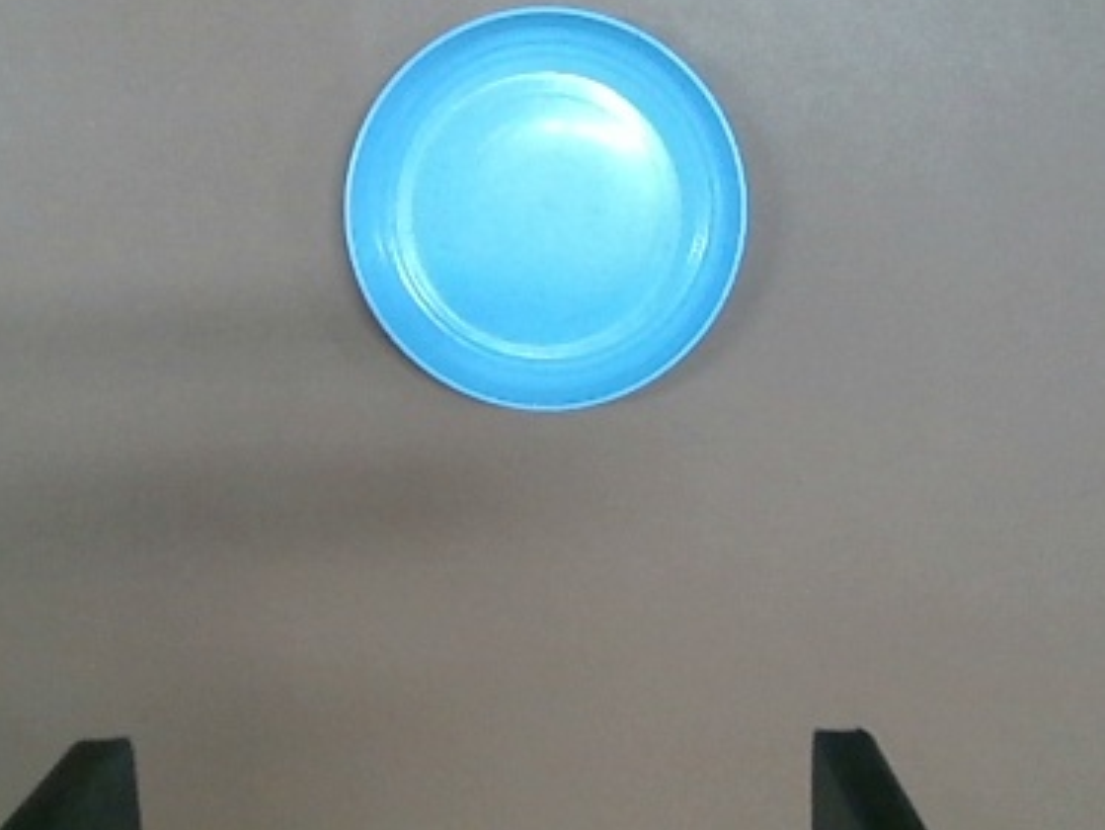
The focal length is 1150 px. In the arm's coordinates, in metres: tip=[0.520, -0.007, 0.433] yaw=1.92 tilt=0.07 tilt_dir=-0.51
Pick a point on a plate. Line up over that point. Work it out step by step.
Plate: pixel (549, 191)
Going straight down, the gripper lands at: (564, 322)
Error right in the image ≈ -0.007 m
Error up in the image ≈ 0.066 m
Image right, in the arm's axes = (cos(yaw), sin(yaw)) = (cos(1.92), sin(1.92)) = (-0.342, 0.940)
Image up, in the arm's axes = (-sin(yaw), cos(yaw)) = (-0.940, -0.342)
Move = error right × image right + error up × image up = -0.007 × (-0.342, 0.940) + 0.066 × (-0.940, -0.342) = (-0.060, -0.029) m
Target = tip + move = (0.520, -0.007) + (-0.060, -0.029) = (0.460, -0.036) m
Length of the move = √((-0.060)² + (-0.029)²) = 0.067 m
Lined up before moving (within 0.02 m)? 0.067 ≥ 0.02, so no
